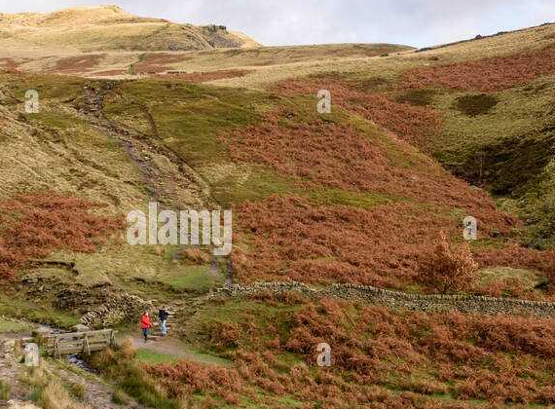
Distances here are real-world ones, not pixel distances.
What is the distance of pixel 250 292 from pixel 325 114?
1686 inches

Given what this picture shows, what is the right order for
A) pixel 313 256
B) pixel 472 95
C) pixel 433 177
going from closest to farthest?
pixel 313 256 < pixel 433 177 < pixel 472 95

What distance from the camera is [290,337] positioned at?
2325cm

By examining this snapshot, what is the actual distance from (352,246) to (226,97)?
37904 millimetres

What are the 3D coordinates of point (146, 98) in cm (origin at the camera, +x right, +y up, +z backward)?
(-1723, 1347, -6967)

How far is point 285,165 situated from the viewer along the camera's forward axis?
54224 millimetres

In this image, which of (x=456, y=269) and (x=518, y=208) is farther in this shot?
(x=518, y=208)

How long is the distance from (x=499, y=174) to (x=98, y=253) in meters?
42.3

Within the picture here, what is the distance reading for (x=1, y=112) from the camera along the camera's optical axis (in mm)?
57508

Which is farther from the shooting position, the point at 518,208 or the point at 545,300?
the point at 518,208

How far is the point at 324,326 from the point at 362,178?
31.1m

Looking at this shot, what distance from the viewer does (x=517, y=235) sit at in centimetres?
4627

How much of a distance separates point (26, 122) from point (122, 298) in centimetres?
3708

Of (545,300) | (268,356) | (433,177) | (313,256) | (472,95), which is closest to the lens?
(268,356)

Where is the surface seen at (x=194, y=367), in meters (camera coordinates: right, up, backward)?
(-3.17, -6.19, -19.57)

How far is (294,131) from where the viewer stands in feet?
203

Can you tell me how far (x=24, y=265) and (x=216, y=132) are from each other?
32.5 meters

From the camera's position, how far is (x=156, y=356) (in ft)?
71.1

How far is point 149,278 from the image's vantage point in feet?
103

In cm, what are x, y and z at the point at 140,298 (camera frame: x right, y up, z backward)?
(-753, -514, -2823)

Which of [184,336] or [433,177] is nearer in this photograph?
[184,336]

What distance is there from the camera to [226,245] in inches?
1460

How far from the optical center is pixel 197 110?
6591cm
